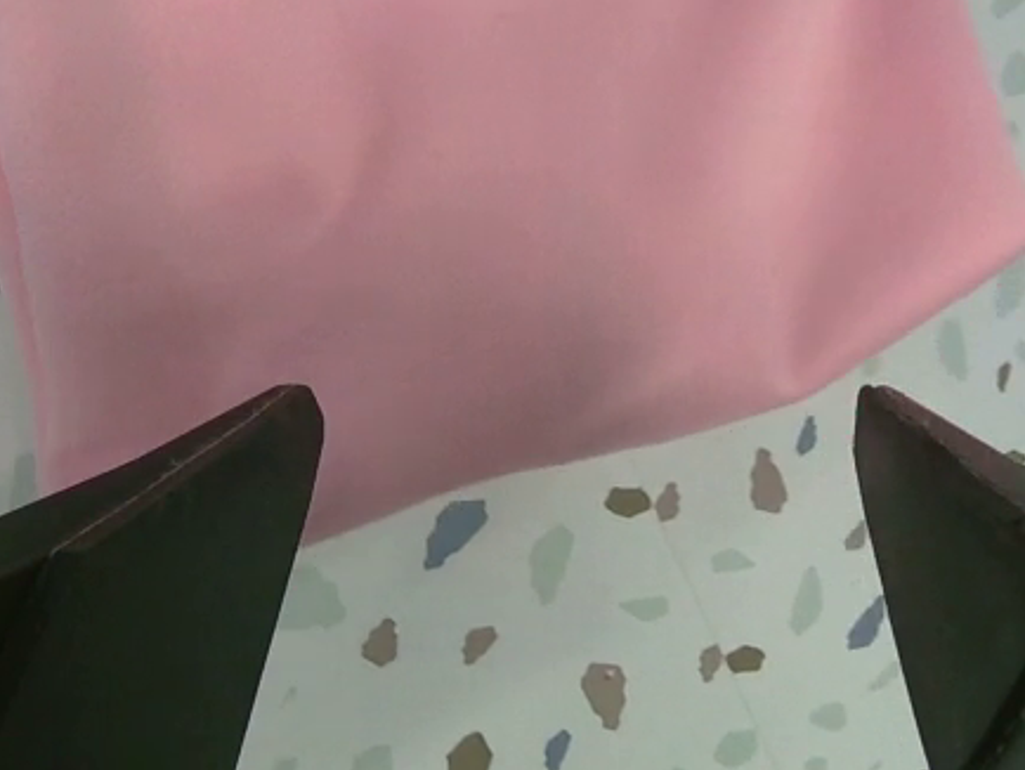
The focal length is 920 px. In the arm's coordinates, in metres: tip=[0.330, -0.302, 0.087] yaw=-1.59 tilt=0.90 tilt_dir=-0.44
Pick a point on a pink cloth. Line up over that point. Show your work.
Pink cloth: pixel (473, 57)
Going straight down, the gripper lands at: (480, 359)
Error right in the image ≈ -0.001 m
Error up in the image ≈ 0.062 m
Image right, in the arm's axes = (cos(yaw), sin(yaw)) = (cos(-1.59), sin(-1.59)) = (-0.019, -1.000)
Image up, in the arm's axes = (-sin(yaw), cos(yaw)) = (1.000, -0.019)
Move = error right × image right + error up × image up = -0.001 × (-0.019, -1.000) + 0.062 × (1.000, -0.019) = (0.062, 0.000) m
Goal = tip + move = (0.330, -0.302) + (0.062, 0.000) = (0.392, -0.302) m
Length of the move = √(0.062² + 0.000²) = 0.062 m
Lined up before the move (within 0.02 m)? 0.062 ≥ 0.02, so no
